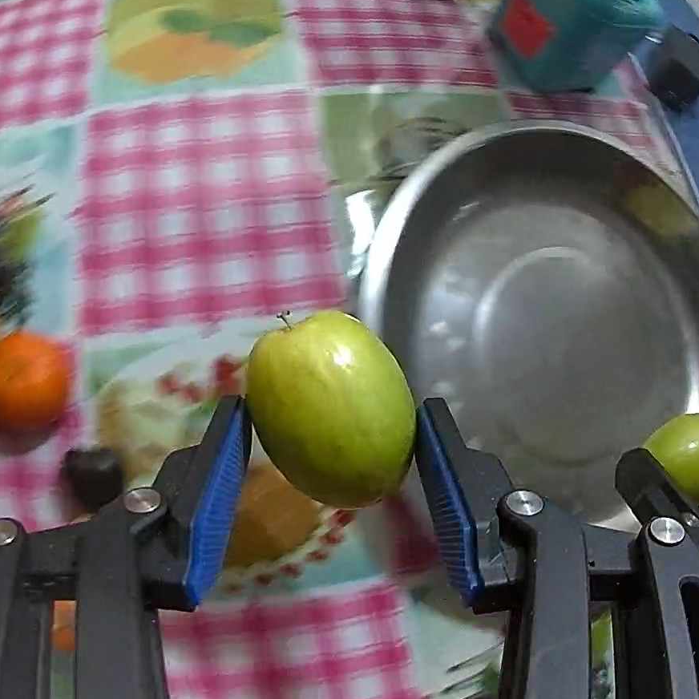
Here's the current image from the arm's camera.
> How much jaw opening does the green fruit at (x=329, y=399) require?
About 0.037 meters, judging by the image.
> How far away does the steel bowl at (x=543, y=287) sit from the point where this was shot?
Close to 0.237 meters.
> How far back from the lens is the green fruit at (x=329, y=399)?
0.103 meters.
